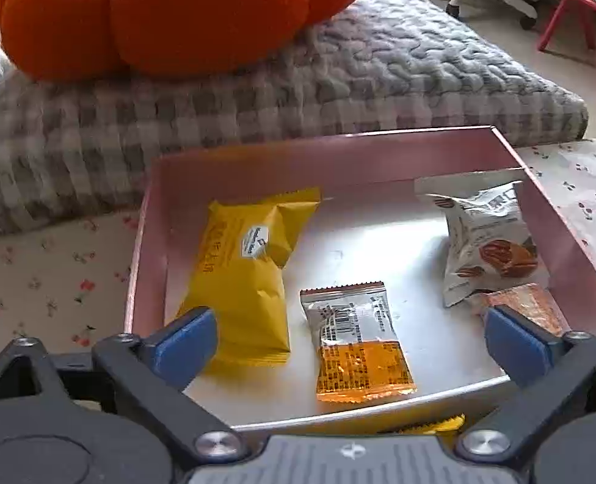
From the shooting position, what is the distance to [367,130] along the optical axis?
0.346m

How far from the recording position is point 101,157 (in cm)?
31.2

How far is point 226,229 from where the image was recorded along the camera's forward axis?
250 mm

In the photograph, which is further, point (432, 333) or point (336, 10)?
point (336, 10)

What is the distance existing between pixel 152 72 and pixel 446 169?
233 millimetres

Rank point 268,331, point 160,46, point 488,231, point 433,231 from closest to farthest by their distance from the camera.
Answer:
point 268,331, point 488,231, point 160,46, point 433,231

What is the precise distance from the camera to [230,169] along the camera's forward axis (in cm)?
31.4

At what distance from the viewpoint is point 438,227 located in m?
0.308

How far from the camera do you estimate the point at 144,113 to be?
31.9 centimetres

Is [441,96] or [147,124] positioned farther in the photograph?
[441,96]

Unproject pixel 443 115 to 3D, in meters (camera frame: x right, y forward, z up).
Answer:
(0.120, 0.353, 0.105)

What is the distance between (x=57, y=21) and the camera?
0.866ft

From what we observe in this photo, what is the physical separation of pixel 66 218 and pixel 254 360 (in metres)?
0.208

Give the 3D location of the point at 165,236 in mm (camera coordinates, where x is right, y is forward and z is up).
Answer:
(-90, 299, 3)

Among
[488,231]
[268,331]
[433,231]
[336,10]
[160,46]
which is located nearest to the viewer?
[268,331]

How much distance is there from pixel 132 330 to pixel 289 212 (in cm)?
11.5

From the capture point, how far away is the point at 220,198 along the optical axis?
32.7 centimetres

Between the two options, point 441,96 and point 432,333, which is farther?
point 441,96

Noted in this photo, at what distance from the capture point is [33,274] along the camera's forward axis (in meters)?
0.291

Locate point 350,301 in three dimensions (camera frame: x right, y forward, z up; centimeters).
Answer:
(2.9, 25.5, -3.4)

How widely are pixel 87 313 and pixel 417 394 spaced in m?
0.205

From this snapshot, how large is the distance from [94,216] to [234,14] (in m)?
0.181

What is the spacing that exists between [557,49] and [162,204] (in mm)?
1600
